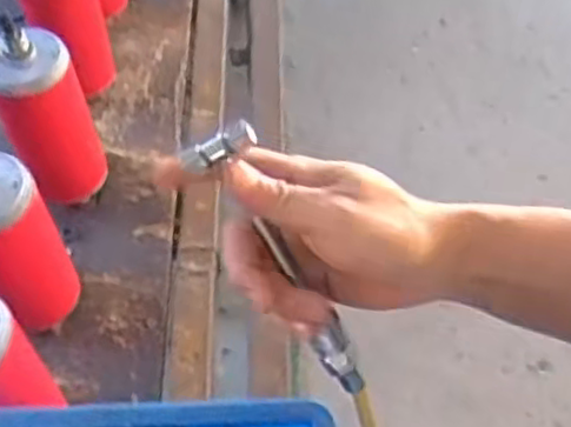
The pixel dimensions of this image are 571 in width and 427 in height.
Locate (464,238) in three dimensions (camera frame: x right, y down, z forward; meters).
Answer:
(0.099, 0.014, 0.440)

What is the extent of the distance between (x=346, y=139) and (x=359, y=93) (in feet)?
0.34

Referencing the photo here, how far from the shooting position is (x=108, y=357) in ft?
2.30

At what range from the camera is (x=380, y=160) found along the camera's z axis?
1773 mm

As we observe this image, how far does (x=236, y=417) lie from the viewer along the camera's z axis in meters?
0.52

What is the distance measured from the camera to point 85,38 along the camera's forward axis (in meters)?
0.80

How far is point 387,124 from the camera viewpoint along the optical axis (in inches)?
69.77

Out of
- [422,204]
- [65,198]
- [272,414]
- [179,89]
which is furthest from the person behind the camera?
[179,89]

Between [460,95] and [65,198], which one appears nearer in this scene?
[65,198]

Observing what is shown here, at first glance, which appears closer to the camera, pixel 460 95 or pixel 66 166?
pixel 66 166

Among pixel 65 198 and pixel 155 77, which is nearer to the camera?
pixel 65 198

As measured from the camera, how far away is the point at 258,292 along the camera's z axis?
0.44m

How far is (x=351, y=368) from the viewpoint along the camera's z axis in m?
0.47

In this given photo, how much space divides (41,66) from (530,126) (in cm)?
143.5

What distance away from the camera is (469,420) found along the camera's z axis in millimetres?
1474

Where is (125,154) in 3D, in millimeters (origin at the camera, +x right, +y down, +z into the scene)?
(-166, -61, 822)

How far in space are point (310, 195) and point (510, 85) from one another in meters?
1.56

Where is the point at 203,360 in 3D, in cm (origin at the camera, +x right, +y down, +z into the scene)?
(-7.2, 12.8, 69.9)

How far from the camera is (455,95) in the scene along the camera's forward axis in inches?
72.74

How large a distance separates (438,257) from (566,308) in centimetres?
7.8

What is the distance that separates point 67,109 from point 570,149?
56.81 inches

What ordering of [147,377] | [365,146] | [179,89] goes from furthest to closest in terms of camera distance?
[365,146]
[179,89]
[147,377]

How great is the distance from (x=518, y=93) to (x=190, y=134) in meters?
1.24
